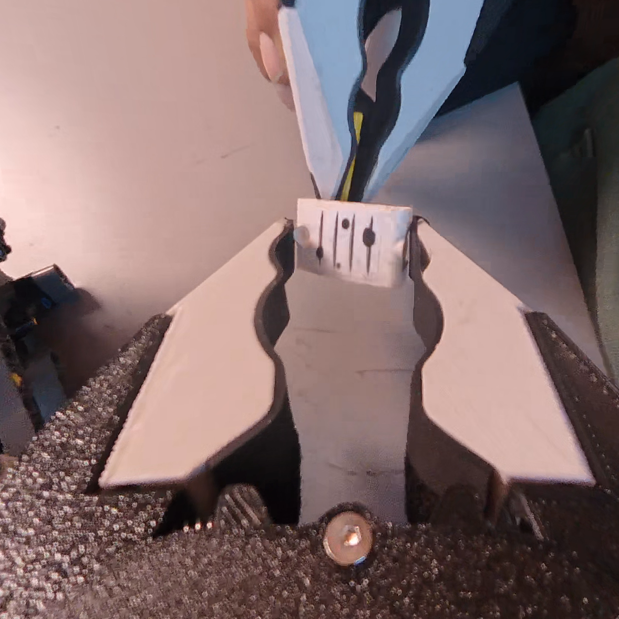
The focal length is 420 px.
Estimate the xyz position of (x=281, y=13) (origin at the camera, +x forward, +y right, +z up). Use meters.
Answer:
(0.118, -0.007, 0.087)

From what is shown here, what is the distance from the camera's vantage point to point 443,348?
8.4 cm

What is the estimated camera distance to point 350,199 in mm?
154

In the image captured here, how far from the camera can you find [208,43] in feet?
0.76

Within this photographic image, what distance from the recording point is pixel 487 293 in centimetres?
9.7

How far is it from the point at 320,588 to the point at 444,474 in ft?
0.10

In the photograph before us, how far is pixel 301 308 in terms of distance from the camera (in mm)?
184

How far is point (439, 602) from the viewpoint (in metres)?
0.05

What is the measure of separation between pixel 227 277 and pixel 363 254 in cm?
4.2

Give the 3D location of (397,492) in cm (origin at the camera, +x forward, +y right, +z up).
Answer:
(16.0, 3.4, -6.6)

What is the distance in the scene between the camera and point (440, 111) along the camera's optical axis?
0.21 m

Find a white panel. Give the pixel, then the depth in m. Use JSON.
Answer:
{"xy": [350, 242], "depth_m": 0.130}

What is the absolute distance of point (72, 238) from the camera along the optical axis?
19.7 centimetres
